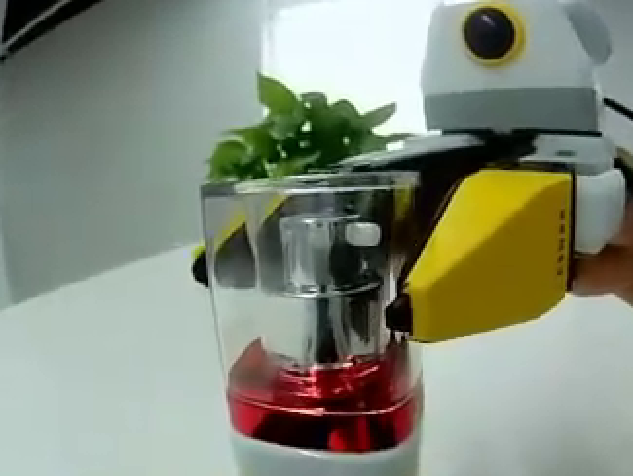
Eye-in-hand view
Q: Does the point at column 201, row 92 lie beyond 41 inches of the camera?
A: Yes.
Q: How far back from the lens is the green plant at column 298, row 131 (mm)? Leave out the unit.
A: 712
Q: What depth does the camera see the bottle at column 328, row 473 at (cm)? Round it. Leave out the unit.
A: 7
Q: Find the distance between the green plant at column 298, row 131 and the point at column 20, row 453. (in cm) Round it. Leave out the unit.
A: 63
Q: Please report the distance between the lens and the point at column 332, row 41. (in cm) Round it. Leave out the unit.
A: 221
